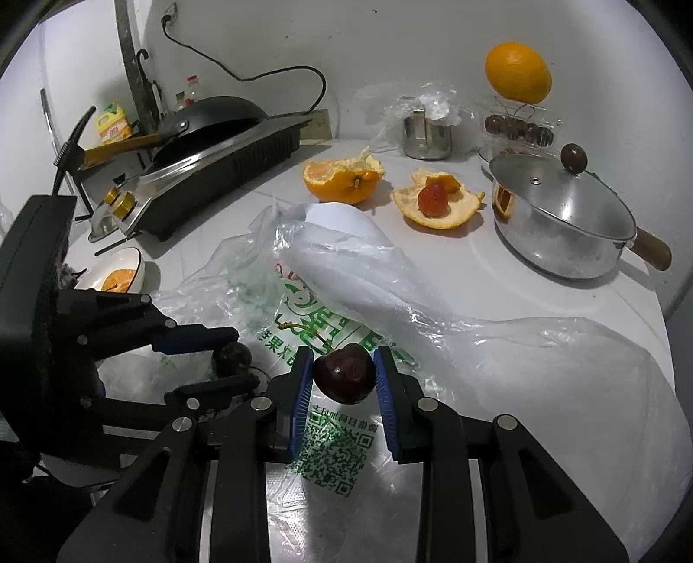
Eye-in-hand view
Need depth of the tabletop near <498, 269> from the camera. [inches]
8.1

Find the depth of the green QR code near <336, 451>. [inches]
5.0

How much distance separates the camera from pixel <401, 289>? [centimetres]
12.1

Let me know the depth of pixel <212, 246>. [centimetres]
29.7

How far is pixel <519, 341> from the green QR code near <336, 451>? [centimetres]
14.1

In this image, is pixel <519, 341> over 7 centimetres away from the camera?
yes

